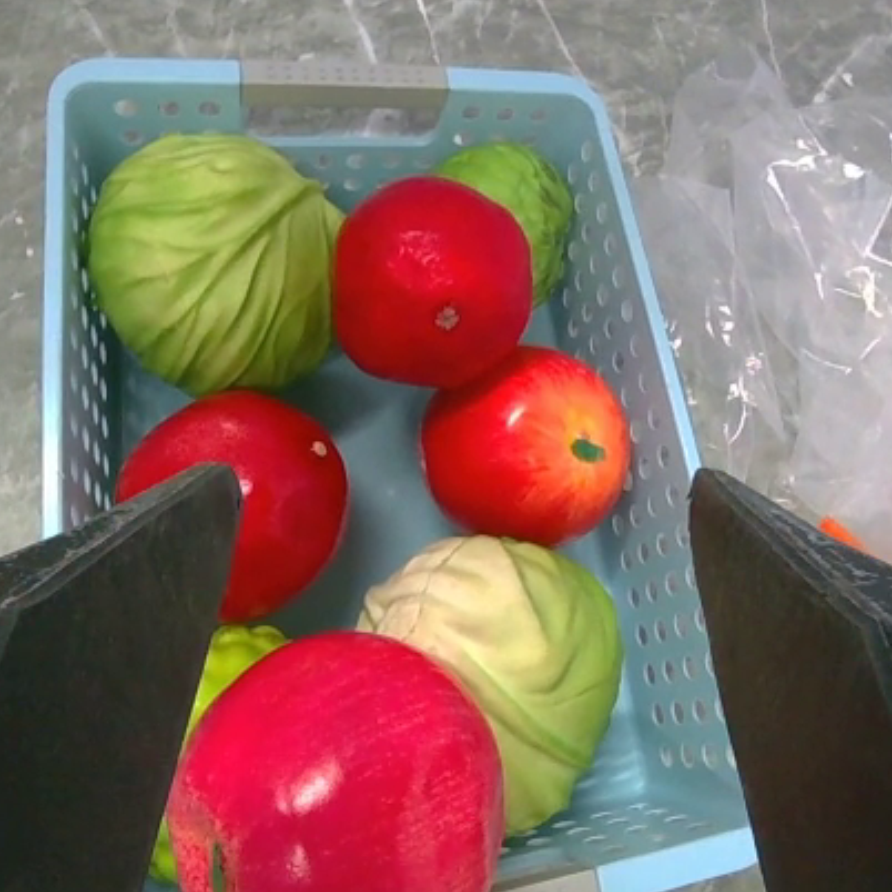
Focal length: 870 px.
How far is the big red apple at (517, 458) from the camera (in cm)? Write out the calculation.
Actual size ~ 7.5 cm
Edge pixels: (437, 503), (618, 404)
Size in the image = sqrt((618 - 437)**2 + (503 - 404)**2) = 206 px
Distance = focal length * actual size / size in the image = 870 * 7.5 / 206 = 31.7 cm
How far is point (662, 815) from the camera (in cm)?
29.4
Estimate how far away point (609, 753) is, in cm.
34.1
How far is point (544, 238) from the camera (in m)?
0.35
